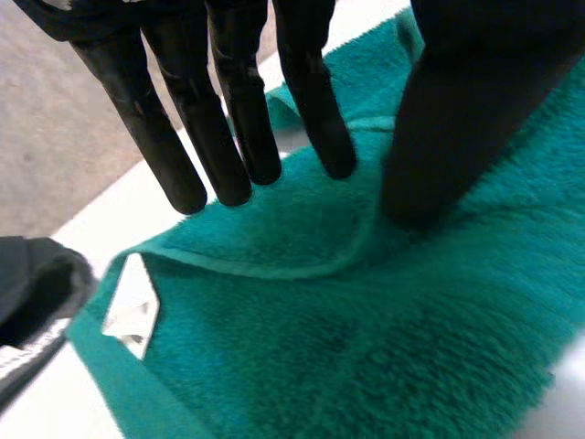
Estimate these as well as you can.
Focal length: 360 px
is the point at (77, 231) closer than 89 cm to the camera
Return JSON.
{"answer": true}
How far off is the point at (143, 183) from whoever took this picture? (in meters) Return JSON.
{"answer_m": 0.437}
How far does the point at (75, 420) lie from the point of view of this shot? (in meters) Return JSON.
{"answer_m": 0.160}
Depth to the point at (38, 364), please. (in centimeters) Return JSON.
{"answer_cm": 21.0}
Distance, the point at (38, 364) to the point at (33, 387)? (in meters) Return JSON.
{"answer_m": 0.015}
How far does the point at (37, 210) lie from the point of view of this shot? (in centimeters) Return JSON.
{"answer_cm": 51.7}
